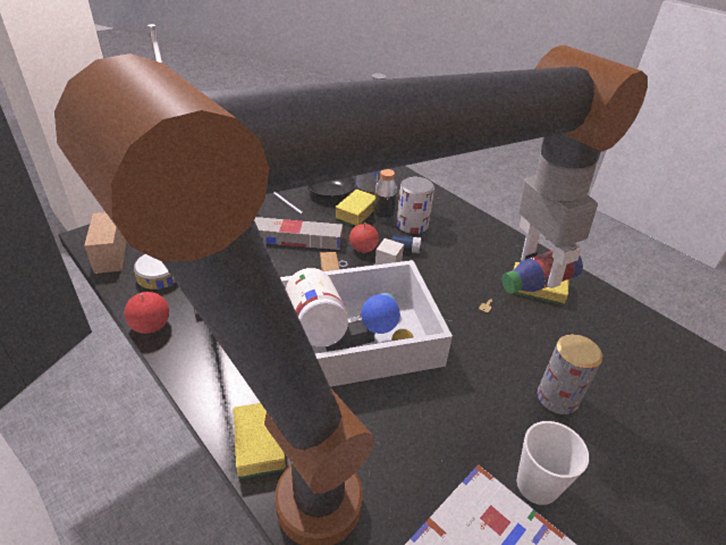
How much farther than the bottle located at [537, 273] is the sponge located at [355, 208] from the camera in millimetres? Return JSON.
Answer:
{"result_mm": 463}
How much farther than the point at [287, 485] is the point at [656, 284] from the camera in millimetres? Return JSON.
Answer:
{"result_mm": 1589}
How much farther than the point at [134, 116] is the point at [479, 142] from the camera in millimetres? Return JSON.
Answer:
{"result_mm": 194}
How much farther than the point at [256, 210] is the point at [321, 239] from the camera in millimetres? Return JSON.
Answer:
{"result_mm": 817}
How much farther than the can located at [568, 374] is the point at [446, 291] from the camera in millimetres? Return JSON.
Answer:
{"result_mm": 274}
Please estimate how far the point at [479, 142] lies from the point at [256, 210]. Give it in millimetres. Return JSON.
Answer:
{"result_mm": 225}
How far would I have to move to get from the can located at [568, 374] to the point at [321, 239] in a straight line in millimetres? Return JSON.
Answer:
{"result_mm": 567}
